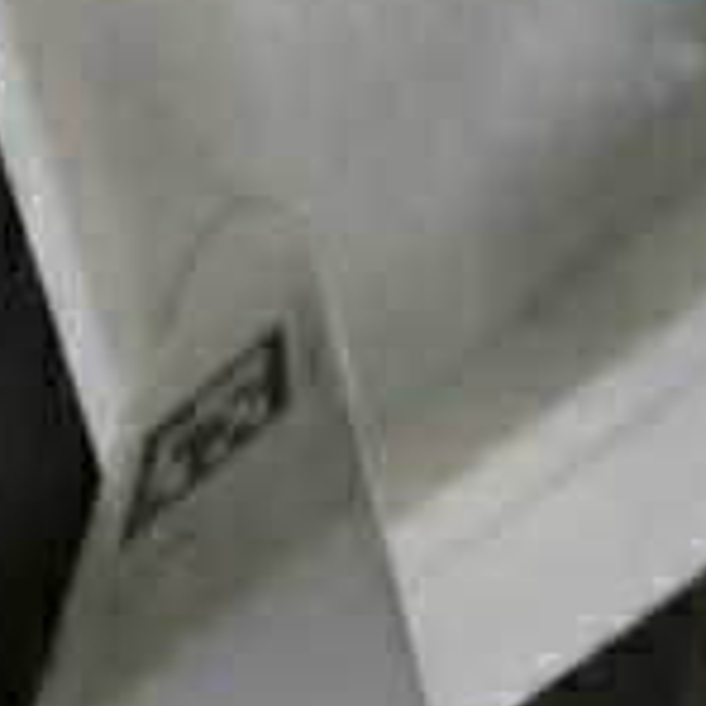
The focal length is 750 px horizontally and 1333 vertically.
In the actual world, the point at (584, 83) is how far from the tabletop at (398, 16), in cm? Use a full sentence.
The distance from the point at (584, 83) to the tabletop at (398, 16) is 3.8cm.
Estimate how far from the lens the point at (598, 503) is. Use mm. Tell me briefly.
The point at (598, 503) sits 136mm from the camera.
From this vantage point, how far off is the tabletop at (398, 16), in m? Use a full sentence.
The distance between the lens and the tabletop at (398, 16) is 0.143m.
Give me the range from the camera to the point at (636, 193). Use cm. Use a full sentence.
The range from the camera to the point at (636, 193) is 15.5cm.
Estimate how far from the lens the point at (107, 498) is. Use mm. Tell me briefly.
The depth of the point at (107, 498) is 94mm.
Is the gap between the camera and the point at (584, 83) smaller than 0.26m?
Yep.
